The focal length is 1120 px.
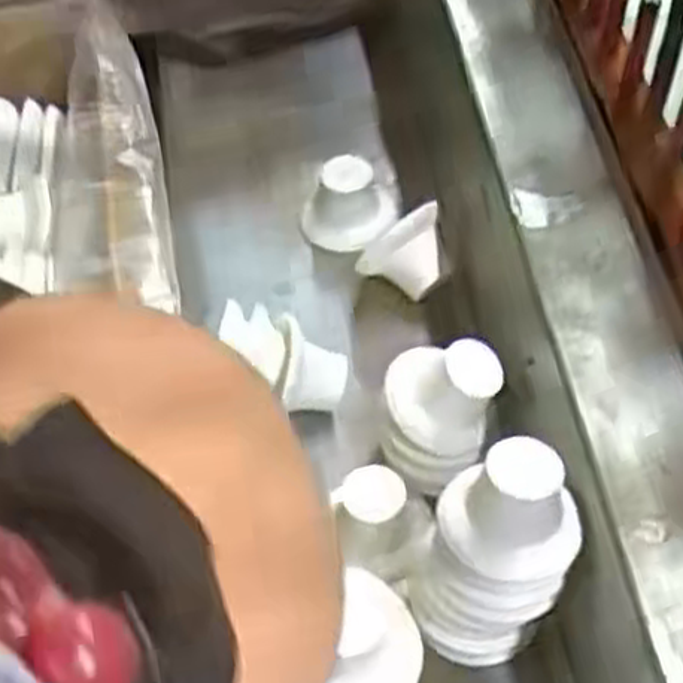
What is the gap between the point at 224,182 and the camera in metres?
1.239

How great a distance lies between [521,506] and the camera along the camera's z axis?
71.1cm

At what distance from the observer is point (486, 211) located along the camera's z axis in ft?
3.224

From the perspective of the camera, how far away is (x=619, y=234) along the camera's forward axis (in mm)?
842

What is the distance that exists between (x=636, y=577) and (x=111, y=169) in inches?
20.11

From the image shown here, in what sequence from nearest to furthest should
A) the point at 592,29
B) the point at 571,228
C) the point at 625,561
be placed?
the point at 625,561 < the point at 571,228 < the point at 592,29

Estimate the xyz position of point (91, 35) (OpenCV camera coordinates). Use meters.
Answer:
(-0.193, -0.237, 0.899)

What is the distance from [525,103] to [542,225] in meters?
0.113

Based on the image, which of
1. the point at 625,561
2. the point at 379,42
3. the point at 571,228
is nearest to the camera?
the point at 625,561

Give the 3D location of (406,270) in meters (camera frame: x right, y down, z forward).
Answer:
(0.060, -0.064, 1.025)

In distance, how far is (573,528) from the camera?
719 mm

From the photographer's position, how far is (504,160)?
916 mm

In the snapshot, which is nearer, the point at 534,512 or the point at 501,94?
the point at 534,512

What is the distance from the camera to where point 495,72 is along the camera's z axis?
0.980 meters

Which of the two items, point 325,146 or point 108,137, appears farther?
point 325,146

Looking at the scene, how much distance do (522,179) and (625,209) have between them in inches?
3.31

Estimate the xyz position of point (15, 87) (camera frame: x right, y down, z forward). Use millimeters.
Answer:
(-284, -222, 1016)

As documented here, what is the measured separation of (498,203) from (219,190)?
0.391 metres

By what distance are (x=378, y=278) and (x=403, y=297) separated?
30mm

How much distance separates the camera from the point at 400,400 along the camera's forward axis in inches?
34.48

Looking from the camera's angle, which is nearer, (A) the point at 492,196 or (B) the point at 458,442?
(B) the point at 458,442

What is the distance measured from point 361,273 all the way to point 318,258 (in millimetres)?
58

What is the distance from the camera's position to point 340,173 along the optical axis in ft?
3.478
